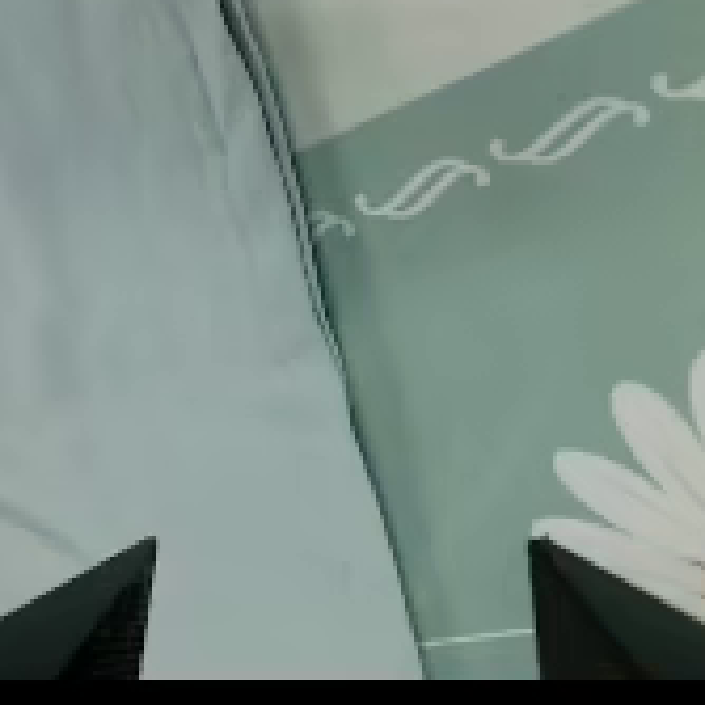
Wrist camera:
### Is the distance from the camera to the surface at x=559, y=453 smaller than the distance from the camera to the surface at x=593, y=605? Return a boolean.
False

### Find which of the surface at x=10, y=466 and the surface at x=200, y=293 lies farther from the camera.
The surface at x=10, y=466.

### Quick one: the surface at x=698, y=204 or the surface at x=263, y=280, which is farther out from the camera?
The surface at x=263, y=280.

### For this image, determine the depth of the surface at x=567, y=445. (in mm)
242 mm.

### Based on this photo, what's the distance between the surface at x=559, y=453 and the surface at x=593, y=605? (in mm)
86 mm.

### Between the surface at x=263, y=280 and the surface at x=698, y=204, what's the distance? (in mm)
111 mm.

